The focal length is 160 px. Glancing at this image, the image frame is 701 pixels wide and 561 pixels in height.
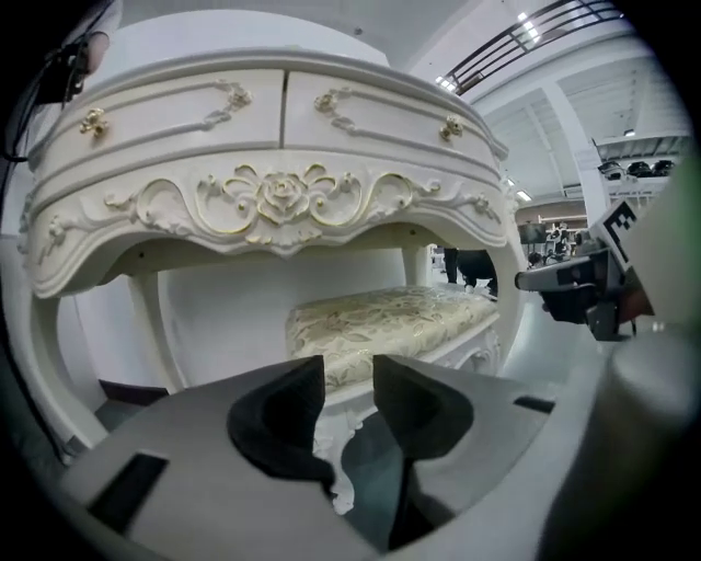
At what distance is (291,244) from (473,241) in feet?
0.766

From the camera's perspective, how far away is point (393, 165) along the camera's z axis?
0.485 feet

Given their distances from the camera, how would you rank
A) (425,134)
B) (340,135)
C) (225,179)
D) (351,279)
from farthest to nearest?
(351,279) → (425,134) → (340,135) → (225,179)

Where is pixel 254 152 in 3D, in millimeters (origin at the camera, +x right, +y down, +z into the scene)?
(-78, -104, 105)

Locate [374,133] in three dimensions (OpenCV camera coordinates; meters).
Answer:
(0.026, -0.153, 0.139)

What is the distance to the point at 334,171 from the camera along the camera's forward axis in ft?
0.419

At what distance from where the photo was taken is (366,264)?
622 mm

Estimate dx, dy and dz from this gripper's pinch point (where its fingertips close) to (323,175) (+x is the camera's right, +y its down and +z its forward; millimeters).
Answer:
(-30, -140, 14)

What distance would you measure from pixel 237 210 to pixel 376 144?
147mm

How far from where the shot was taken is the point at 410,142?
0.499ft

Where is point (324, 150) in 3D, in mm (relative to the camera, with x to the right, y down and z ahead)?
(-22, -116, 126)

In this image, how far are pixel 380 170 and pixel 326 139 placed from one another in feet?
0.193

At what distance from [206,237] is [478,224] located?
0.299 meters

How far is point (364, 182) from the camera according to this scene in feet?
0.448

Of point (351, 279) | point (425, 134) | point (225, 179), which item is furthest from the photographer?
point (351, 279)

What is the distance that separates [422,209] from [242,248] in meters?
0.178

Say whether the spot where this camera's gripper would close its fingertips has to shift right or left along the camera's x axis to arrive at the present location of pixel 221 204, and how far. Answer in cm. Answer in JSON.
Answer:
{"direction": "left", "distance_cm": 10.2}

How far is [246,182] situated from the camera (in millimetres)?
102

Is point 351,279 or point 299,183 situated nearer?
point 299,183

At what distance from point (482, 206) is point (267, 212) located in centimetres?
25.5

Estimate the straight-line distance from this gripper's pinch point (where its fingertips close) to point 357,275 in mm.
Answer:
510

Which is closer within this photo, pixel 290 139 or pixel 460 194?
pixel 290 139

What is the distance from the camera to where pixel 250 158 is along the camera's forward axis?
103mm

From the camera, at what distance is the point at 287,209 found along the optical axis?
0.114 m

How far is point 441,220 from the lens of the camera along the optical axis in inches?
7.09

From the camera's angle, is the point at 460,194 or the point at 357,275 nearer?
the point at 460,194
